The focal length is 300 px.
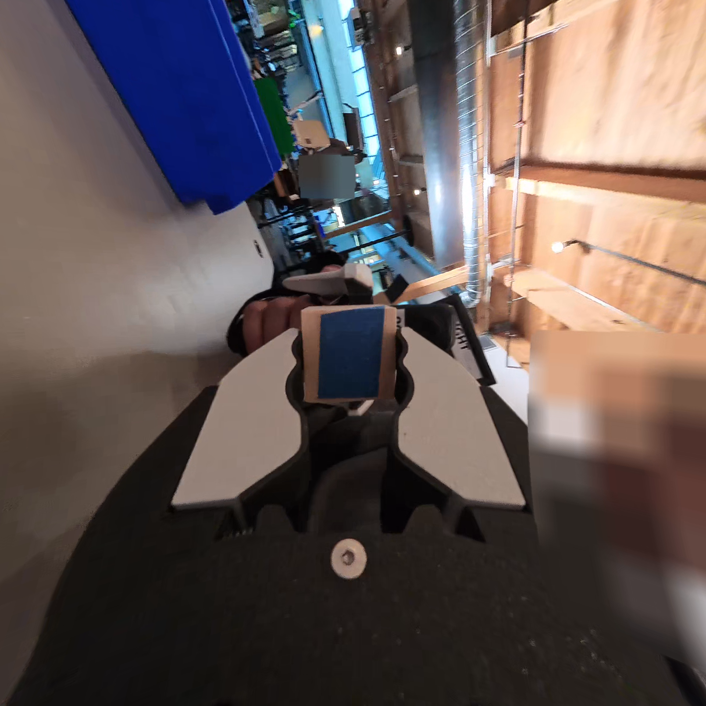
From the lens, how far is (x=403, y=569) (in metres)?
0.05

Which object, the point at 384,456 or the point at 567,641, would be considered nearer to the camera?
the point at 567,641

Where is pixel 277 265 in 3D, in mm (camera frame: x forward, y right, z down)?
(4355, -1116, -1284)

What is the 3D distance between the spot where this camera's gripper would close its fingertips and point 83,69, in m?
0.29

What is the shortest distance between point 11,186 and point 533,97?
4.59 metres

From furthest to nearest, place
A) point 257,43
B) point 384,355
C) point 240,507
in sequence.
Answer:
point 257,43
point 384,355
point 240,507

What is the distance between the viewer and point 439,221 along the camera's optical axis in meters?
4.31

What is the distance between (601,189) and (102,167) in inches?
131.22

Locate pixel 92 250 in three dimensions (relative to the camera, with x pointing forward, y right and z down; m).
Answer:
(0.172, -0.152, -0.060)

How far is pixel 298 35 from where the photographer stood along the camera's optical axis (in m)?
4.71

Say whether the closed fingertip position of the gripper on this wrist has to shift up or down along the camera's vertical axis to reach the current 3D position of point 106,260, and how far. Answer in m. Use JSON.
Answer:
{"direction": "up", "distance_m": 0.047}

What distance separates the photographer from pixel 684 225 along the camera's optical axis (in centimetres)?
226.6

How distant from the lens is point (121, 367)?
6.53 inches

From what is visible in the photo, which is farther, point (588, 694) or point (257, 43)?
point (257, 43)

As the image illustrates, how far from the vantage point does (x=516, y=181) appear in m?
3.17

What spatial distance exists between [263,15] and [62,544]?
22.240 feet

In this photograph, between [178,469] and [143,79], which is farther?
[143,79]

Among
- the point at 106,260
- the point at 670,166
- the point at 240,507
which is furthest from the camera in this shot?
the point at 670,166

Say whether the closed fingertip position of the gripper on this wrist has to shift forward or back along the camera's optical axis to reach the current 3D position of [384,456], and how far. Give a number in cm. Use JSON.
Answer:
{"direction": "forward", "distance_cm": 25.3}

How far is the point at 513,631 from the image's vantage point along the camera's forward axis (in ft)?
0.14

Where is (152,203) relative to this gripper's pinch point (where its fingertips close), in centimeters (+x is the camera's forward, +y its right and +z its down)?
(11.1, -17.0, -11.8)

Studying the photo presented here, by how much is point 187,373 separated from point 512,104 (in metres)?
4.70

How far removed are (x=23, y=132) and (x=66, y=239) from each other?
0.06m

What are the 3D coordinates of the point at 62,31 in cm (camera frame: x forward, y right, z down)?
(20.9, -20.5, -22.7)

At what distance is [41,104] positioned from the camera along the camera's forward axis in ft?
0.56

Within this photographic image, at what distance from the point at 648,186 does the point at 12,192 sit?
10.961 ft

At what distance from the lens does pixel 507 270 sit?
13.980 feet
